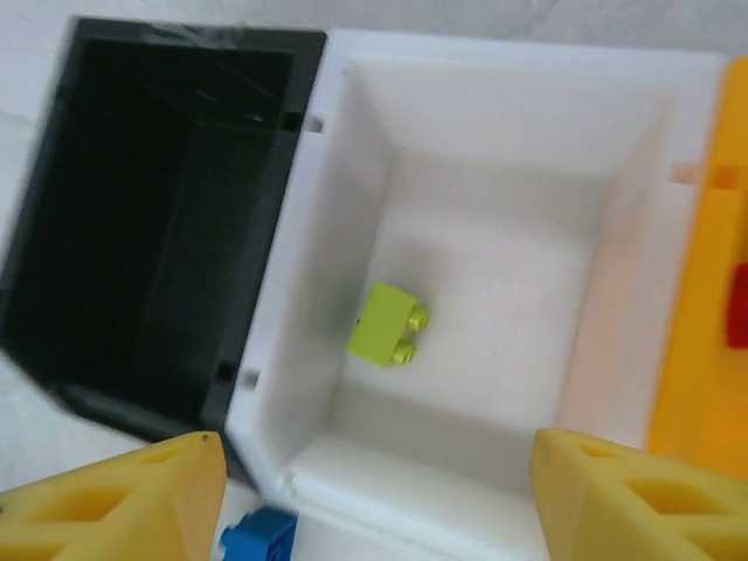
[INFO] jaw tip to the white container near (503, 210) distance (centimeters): 14.5
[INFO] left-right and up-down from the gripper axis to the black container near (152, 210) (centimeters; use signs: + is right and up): (-11.5, 0.0)
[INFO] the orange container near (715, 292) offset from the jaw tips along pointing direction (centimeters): 3.6
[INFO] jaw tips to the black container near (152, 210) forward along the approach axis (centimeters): 16.3
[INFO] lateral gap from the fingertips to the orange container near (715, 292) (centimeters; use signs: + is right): 8.7
